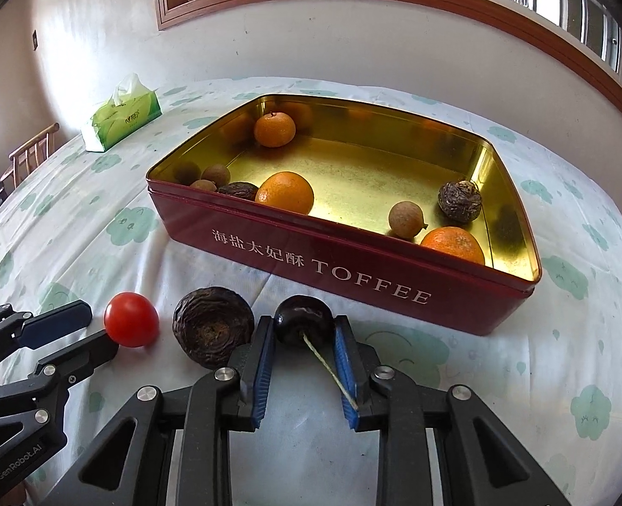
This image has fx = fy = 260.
Q: Guess how far point (375, 305) is from the lens.
1: 0.26 meters
2: 0.14 meters
A: 2: 0.14 meters
Q: distance from camera to point (330, 80)?
1: 0.55 meters
2: 0.86 meters
A: 1: 0.55 meters
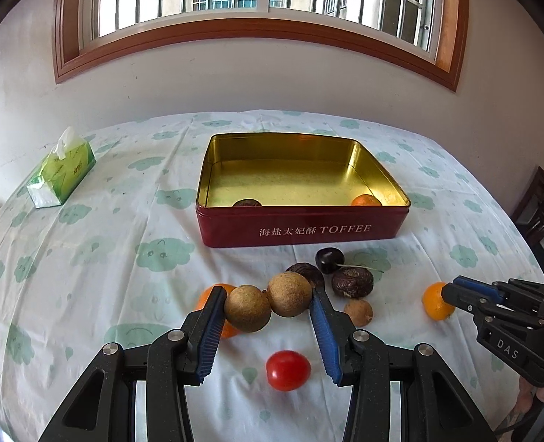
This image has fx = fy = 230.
Q: Guess how far point (258, 267) is from the lens.
1: 0.21 meters
2: 0.13 meters
3: 0.05 meters
4: 0.08 meters
A: 1: 0.21 meters
Q: distance from camera to point (123, 127)?
1: 0.48 meters
2: 0.32 meters
A: 1: 0.48 meters
